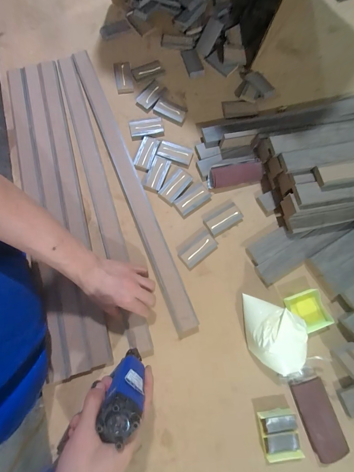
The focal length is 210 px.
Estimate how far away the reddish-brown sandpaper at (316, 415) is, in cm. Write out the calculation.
Edges: (303, 381), (336, 462)
Actual size ≈ 15.2 cm
Size in pixels = √((336 − 303)² + (462 − 381)²) = 87 px
Distance = focal length × actual size / size in pixels = 210 × 15.2 / 87 = 36.7 cm
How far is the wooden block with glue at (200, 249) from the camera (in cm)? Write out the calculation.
Edges: (181, 261), (212, 235)
Actual size ≈ 8.4 cm
Size in pixels = √((212 − 181)² + (261 − 235)²) = 40 px
Distance = focal length × actual size / size in pixels = 210 × 8.4 / 40 = 44.1 cm
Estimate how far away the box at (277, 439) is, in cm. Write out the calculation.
Edges: (275, 409), (286, 461)
Actual size ≈ 9.2 cm
Size in pixels = √((286 − 275)² + (461 − 409)²) = 53 px
Distance = focal length × actual size / size in pixels = 210 × 9.2 / 53 = 36.5 cm
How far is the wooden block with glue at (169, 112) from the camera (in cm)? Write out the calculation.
Edges: (155, 104), (184, 119)
Actual size ≈ 8.2 cm
Size in pixels = √((184 − 155)² + (119 − 104)²) = 33 px
Distance = focal length × actual size / size in pixels = 210 × 8.2 / 33 = 52.2 cm
